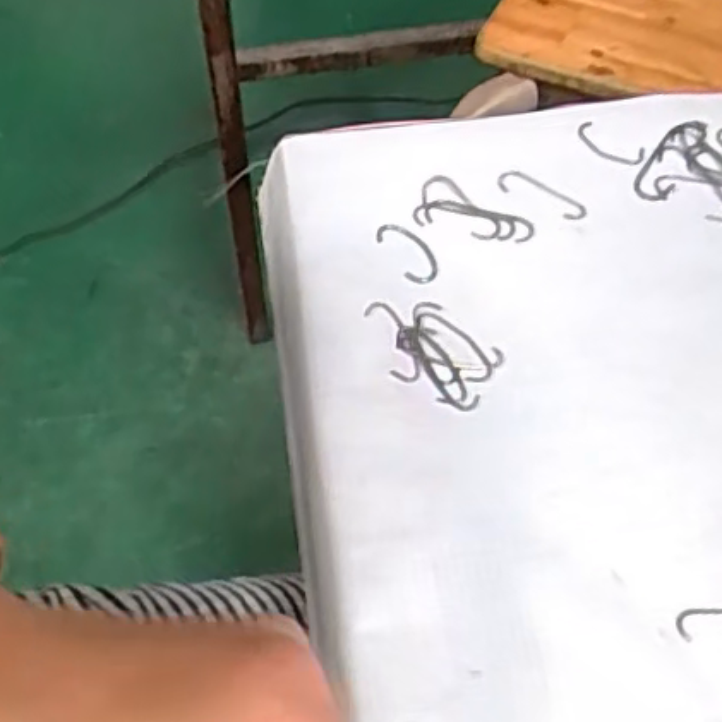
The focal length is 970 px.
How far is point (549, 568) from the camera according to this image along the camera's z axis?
13.36 inches

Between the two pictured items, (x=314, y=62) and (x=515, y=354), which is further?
(x=314, y=62)

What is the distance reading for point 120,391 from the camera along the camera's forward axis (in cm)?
138.8

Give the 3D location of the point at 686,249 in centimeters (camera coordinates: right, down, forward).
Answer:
(14.1, -4.8, 42.9)

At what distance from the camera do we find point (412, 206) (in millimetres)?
440

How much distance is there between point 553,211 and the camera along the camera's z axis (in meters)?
0.439

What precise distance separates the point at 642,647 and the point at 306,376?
16.0 cm

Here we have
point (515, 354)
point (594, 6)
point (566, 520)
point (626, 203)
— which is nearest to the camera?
point (566, 520)

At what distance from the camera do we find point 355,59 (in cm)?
129.5

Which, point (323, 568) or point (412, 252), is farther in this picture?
point (412, 252)

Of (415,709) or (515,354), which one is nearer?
(415,709)

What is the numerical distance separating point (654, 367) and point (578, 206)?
0.088 metres

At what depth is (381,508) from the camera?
0.352 metres

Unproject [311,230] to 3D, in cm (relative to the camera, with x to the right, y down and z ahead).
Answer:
(-2.2, -5.7, 42.6)

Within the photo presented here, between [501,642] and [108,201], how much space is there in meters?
1.414

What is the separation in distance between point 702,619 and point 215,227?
1276mm

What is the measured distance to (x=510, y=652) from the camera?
321 millimetres

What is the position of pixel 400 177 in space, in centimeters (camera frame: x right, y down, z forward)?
(1.8, -8.5, 45.1)

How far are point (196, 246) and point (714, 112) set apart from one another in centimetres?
113.2

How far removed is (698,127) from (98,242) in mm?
1233

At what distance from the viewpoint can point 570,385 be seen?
1.264 ft

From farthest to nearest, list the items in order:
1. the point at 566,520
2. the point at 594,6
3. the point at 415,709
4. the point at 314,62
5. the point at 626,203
the point at 314,62 > the point at 594,6 > the point at 626,203 > the point at 566,520 > the point at 415,709

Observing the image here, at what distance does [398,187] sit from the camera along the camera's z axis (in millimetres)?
447
